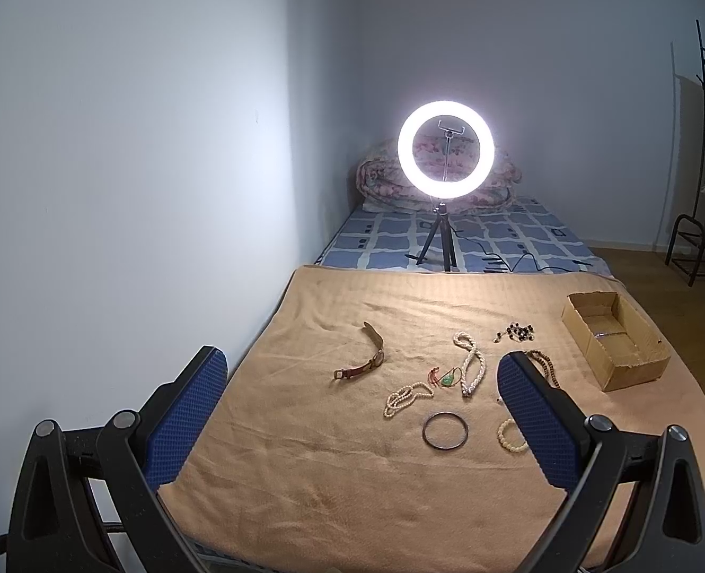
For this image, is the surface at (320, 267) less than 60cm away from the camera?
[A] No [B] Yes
A

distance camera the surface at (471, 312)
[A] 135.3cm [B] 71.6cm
B

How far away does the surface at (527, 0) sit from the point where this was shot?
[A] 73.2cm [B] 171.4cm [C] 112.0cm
C

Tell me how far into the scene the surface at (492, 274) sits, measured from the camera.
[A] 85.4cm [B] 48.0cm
A

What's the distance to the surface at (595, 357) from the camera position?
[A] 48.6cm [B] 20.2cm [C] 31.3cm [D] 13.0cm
A

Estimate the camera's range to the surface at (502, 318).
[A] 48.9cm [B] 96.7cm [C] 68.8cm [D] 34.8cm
C

